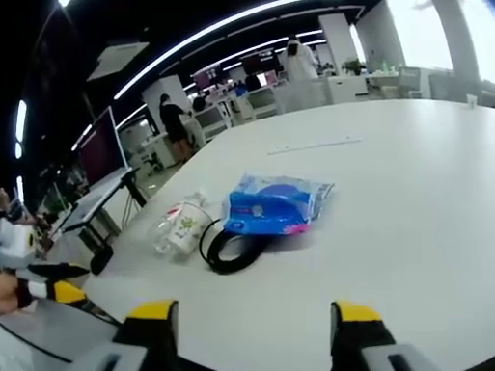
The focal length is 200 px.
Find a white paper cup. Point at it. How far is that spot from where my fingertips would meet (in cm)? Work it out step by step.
Where the fingertips would meet: pixel (269, 297), depth: about 12.8 cm
White paper cup: pixel (192, 219), depth: about 34.6 cm
Ahead = object depth - fingertip depth = 34.6 - 12.8 = 21.8 cm
Right of the fingertips: about -11.6 cm
Down from the fingertips: about -4.8 cm
Total distance = sqrt(ahead^2 + right^2 + down^2) = sqrt(21.8^2 + (-11.6)^2 + (-4.8)^2) = 25.2 cm
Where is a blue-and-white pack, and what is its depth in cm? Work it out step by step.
Location: (265, 204)
Edges: (225, 203), (321, 208)
Size in pixels = sqrt((321 - 225)^2 + (208 - 203)^2) = 96 px
True size: about 15.5 cm
Depth = focal length * true size / size in pixels = 200 * 15.5 / 96 = 32.3 cm
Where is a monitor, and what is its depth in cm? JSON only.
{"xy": [100, 151], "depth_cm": 57.2}
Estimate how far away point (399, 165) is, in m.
0.35
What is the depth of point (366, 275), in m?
0.21
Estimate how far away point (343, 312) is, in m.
0.09
